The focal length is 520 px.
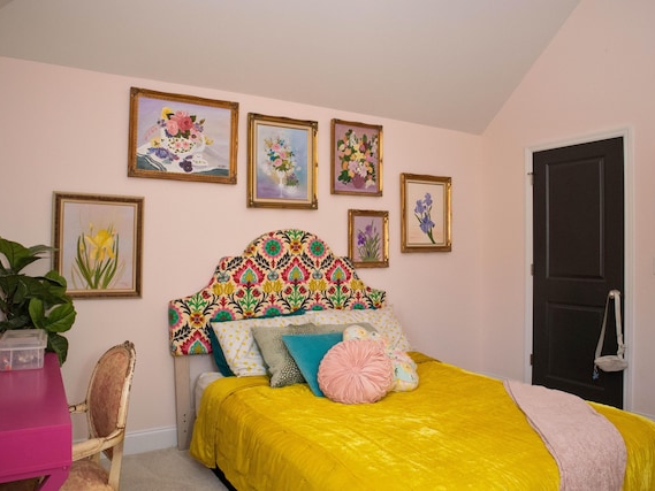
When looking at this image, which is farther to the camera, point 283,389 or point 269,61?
point 269,61

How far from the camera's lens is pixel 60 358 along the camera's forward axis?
2413 millimetres

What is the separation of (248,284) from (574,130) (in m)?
2.58

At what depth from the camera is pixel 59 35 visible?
2.66 meters

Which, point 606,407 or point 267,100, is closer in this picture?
point 606,407

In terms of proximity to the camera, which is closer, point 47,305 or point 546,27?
point 47,305

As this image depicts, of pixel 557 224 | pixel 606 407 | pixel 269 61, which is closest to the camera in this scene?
pixel 606 407

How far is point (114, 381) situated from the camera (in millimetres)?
1787

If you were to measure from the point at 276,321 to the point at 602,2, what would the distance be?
10.1 ft

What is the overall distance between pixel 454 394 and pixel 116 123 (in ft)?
7.77

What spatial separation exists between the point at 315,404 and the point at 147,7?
2162 millimetres

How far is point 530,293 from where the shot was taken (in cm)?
414

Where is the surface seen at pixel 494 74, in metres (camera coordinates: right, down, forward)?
(1.26, -1.29, 3.96)

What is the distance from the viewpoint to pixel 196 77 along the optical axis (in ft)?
10.3

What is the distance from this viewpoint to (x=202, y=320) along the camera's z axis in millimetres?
3148

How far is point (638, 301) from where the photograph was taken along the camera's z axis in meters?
3.42

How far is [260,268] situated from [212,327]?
1.65ft

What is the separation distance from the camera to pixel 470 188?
453 cm

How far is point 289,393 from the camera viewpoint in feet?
8.57

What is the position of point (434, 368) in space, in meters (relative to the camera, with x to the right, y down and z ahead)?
(0.64, 0.74, 3.13)

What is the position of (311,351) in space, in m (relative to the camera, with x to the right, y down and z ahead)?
(-0.09, 0.57, 2.80)

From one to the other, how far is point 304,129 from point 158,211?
116cm

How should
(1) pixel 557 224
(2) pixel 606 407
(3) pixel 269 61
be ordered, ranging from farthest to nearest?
(1) pixel 557 224 > (3) pixel 269 61 > (2) pixel 606 407
